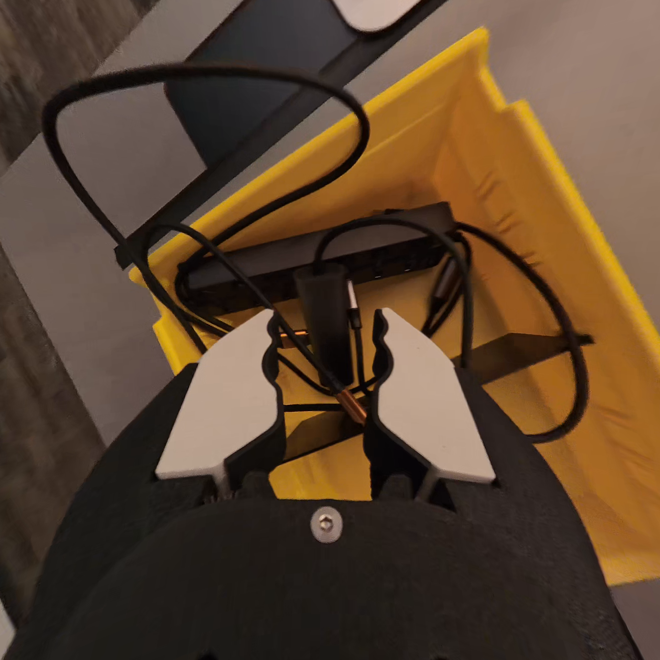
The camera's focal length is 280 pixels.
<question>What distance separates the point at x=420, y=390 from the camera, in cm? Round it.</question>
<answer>8 cm</answer>
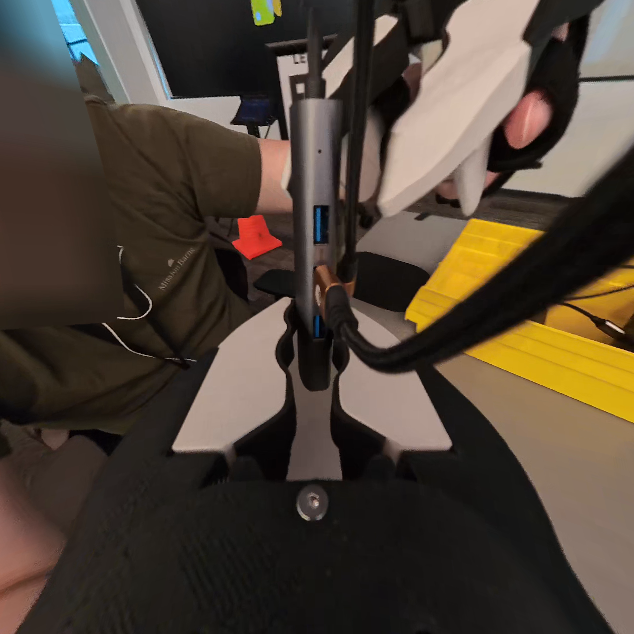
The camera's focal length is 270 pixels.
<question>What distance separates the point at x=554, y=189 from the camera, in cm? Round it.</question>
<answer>217 cm</answer>
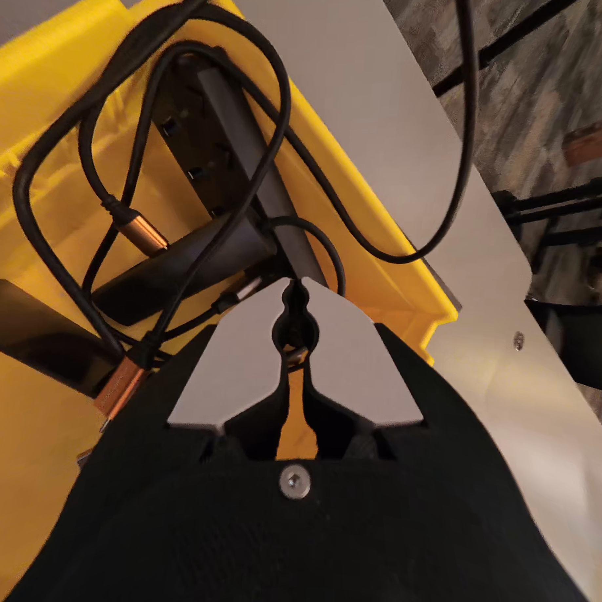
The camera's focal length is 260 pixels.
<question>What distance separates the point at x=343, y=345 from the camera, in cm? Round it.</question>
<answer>9 cm</answer>
